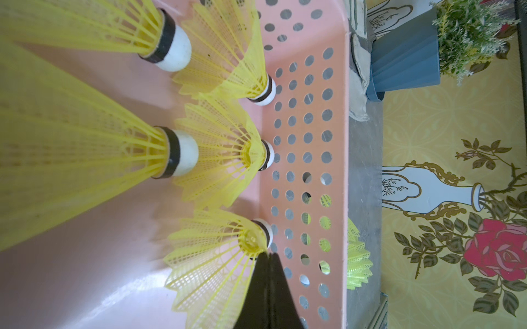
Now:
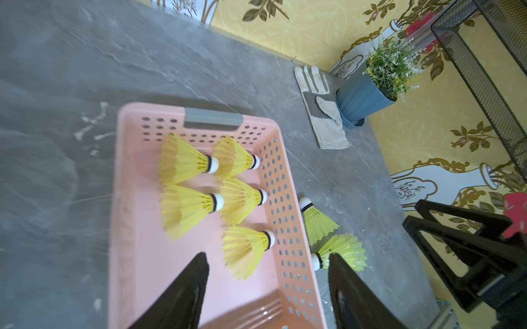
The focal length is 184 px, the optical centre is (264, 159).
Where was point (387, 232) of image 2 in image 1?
[367, 228]
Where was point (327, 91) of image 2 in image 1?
[364, 35]
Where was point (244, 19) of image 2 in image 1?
out of view
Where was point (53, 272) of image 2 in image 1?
out of view
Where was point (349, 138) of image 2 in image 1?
[367, 111]
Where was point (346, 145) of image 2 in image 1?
[363, 118]
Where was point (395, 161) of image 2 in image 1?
[388, 152]
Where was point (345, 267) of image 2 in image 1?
on the gripper
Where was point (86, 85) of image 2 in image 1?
out of view
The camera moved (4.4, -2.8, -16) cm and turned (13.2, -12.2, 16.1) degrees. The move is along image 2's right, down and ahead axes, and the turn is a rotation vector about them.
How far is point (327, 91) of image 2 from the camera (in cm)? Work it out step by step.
Match in image 1: (364, 35)
Lens distortion: small, but non-square pixels can throw off triangulation
Depth by eye ~ 56.3 cm
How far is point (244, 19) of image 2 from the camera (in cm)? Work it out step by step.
Match in image 1: out of view, so can't triangulate
Depth by eye ~ 44.2 cm
